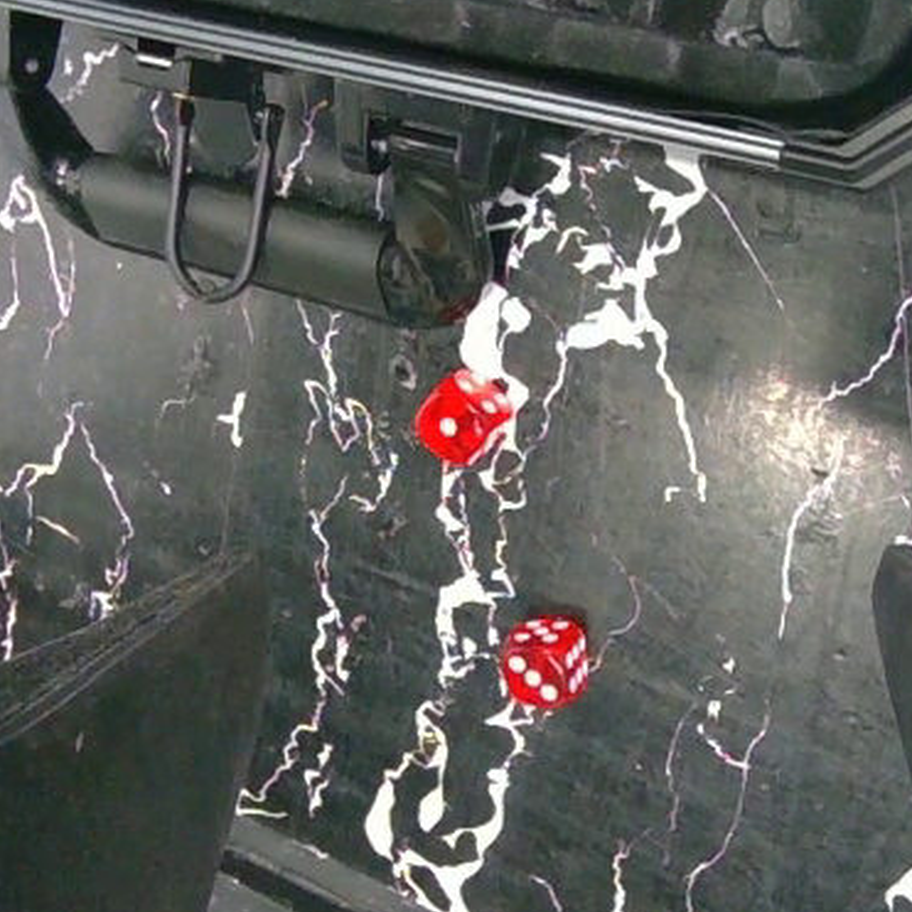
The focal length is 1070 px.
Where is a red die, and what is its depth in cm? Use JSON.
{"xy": [546, 662], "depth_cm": 26.6}
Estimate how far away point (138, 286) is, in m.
0.30
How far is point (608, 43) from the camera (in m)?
0.20
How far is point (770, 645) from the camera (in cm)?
26.4
